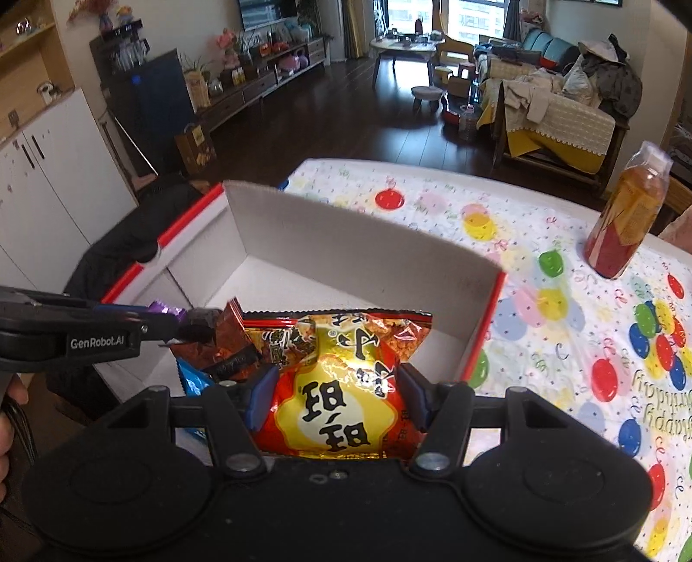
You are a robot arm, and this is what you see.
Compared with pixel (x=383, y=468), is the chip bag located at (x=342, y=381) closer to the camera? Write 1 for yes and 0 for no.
0
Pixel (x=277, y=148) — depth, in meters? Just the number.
2.058
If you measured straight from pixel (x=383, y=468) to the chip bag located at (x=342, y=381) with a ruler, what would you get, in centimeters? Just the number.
6.9
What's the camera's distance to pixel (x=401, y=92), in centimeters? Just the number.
268.1
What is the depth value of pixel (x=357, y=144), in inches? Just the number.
79.3
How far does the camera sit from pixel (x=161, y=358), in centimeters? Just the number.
30.8
